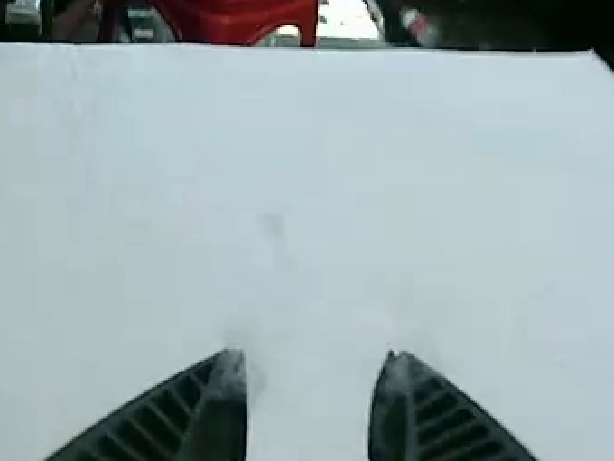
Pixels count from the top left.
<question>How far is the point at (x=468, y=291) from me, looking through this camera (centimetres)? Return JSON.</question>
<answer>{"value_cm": 38.5}</answer>
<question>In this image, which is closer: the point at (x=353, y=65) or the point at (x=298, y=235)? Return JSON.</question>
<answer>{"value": "point at (x=298, y=235)"}</answer>
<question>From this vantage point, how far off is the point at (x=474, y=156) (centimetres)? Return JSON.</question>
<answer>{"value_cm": 45.5}</answer>
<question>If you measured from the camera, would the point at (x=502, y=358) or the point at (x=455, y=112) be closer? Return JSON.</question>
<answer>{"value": "point at (x=502, y=358)"}</answer>
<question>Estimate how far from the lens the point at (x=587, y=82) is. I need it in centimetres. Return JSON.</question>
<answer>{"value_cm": 53.0}</answer>
